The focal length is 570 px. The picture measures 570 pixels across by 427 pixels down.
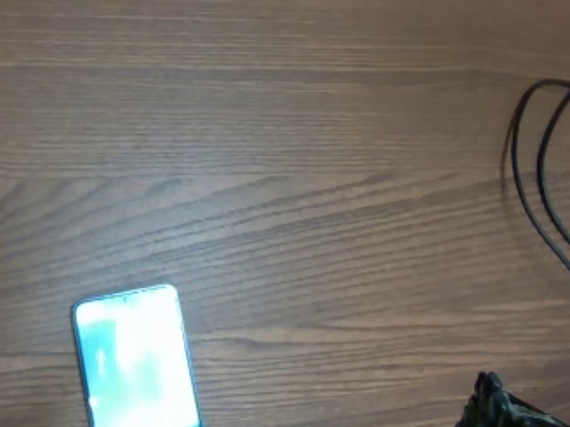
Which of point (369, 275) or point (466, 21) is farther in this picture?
point (466, 21)

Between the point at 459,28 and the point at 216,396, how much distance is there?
41.0 cm

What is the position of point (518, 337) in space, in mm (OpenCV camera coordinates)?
(200, 108, 524)

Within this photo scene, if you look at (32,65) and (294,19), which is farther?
(294,19)

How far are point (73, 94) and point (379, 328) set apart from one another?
0.305 meters

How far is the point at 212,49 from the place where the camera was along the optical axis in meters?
0.465

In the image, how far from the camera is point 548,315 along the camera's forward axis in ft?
1.773

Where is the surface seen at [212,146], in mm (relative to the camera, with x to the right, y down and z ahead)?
(-58, -53, 448)

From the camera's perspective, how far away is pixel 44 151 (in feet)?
1.299

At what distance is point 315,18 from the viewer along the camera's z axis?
20.04 inches

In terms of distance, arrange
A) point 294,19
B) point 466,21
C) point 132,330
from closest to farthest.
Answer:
point 132,330
point 294,19
point 466,21

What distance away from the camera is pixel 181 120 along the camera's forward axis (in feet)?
1.451

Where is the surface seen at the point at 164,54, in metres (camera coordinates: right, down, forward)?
(-0.098, -0.128, 0.447)

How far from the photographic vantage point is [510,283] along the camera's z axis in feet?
1.743

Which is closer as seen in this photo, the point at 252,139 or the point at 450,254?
the point at 252,139

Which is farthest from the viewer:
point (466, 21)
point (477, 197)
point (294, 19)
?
point (466, 21)

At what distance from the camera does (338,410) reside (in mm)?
446

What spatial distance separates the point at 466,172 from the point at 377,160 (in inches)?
3.52

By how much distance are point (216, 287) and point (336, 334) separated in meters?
0.104

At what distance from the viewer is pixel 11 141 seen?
1.273 feet

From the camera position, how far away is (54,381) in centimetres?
37.0

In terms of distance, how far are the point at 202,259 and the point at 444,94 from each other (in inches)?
10.98
